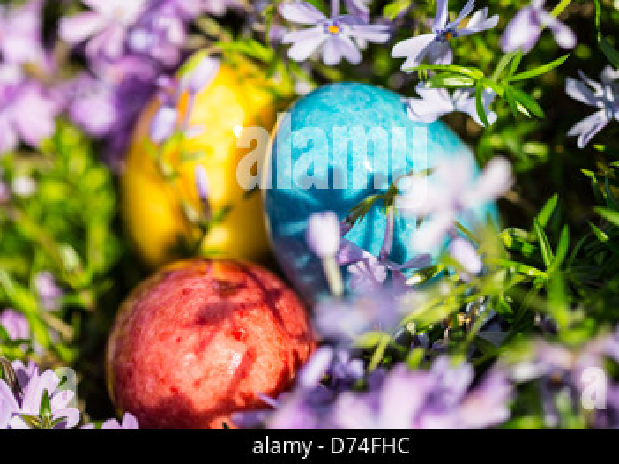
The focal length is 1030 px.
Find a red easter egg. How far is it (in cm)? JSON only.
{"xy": [205, 344], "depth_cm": 20.1}
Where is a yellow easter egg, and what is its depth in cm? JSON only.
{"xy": [177, 164], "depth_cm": 24.1}
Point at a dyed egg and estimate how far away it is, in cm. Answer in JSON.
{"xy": [348, 172], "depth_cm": 20.8}
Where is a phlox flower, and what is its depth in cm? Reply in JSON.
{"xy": [450, 196], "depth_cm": 16.6}
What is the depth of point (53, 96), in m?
0.29
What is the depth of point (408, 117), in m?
0.21
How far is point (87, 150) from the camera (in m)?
0.30
